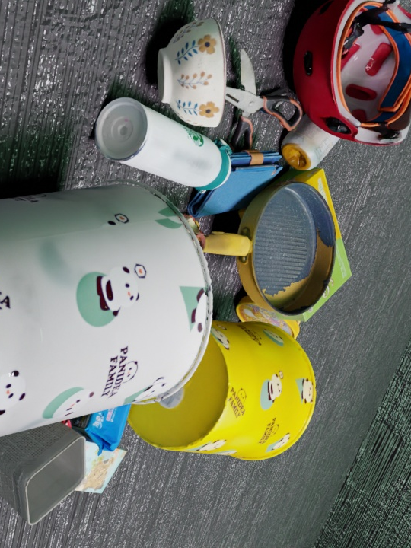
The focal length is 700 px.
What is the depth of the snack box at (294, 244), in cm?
115.0
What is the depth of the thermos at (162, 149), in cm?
81.2
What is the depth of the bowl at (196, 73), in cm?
75.5
